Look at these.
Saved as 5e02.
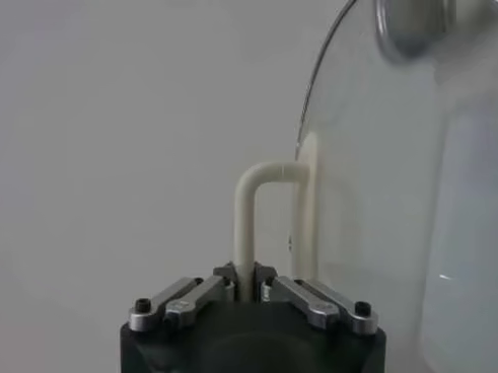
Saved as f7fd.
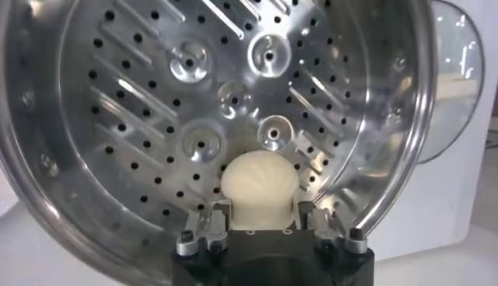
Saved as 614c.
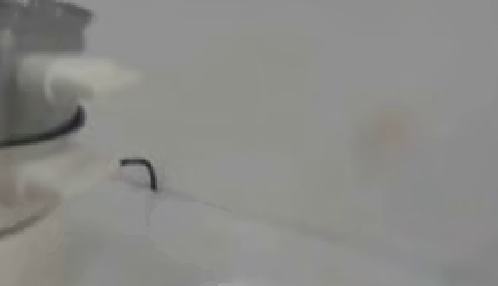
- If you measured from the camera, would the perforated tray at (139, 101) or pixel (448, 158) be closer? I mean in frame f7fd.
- The perforated tray at (139, 101)
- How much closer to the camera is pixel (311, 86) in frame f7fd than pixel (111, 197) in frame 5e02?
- 35.6 cm
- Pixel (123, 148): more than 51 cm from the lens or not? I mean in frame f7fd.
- No
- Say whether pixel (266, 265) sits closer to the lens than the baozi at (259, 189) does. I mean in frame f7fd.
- Yes
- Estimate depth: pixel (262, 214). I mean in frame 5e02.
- 61.9 cm
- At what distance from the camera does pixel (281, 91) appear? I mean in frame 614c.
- 69.6 cm
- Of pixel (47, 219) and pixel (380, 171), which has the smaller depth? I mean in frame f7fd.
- Pixel (47, 219)
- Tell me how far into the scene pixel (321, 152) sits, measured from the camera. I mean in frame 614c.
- 69.6 cm
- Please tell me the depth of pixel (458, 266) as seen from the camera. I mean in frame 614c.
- 68.5 cm
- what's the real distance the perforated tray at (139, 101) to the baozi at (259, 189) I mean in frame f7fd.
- 12.6 cm
